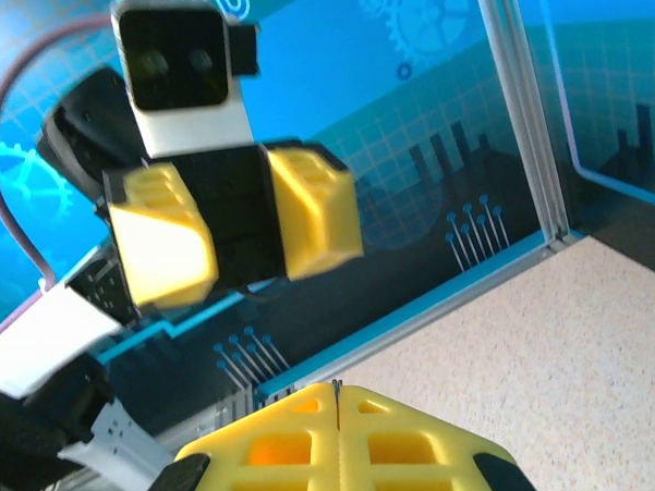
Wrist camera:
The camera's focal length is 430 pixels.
1. Depth ordering question: pixel (203, 84) in front of pixel (110, 185) relative to the camera? Write 1 for yes and 0 for no.
0
2. Estimate the depth separation of pixel (303, 373) relative to pixel (578, 264). [m]
0.137m
3. Estimate, in the real 3D scene, the distance from pixel (582, 318) to pixel (303, 373). [m]
0.539m
4. What is the direct line distance between pixel (110, 185) and pixel (203, 84) (m)?
0.066m
5. What distance separates pixel (578, 264) from pixel (172, 399) (m)?
0.849m
6. is pixel (172, 399) more distant from the lens than pixel (582, 318)
Write 1 for yes and 0 for no.
1
